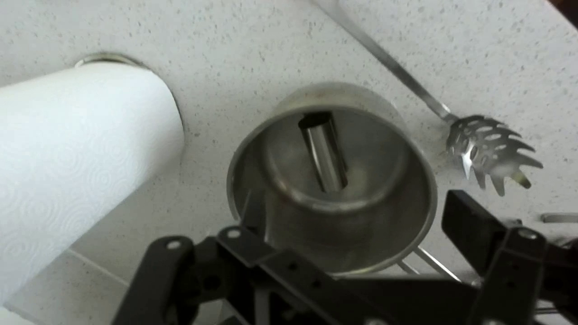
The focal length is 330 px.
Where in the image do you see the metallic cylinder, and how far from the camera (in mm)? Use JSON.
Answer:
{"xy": [324, 156], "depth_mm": 334}

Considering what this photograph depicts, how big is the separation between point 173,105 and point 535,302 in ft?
1.145

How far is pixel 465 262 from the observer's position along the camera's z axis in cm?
40.6

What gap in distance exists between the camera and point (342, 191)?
0.378 metres

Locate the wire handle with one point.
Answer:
[436, 261]

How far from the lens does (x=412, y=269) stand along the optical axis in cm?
42.0

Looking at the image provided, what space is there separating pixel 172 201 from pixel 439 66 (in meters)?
0.348

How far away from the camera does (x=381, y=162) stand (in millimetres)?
355

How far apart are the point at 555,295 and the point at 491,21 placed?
0.825 feet

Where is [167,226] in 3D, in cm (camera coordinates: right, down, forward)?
(-17.2, 8.7, 46.0)

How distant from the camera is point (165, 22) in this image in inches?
13.04

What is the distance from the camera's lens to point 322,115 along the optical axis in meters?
0.332

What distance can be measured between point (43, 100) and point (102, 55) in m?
0.141

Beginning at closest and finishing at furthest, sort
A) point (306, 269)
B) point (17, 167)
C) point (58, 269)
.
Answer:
point (306, 269)
point (17, 167)
point (58, 269)

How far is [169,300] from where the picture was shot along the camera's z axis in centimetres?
8.5

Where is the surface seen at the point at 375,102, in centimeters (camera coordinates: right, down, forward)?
(6.8, -5.0, 26.8)

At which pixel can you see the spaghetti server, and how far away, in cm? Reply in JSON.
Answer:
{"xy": [487, 148], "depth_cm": 31.5}

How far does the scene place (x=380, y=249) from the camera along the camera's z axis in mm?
314

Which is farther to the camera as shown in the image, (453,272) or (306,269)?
(453,272)

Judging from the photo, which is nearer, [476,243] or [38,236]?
[476,243]
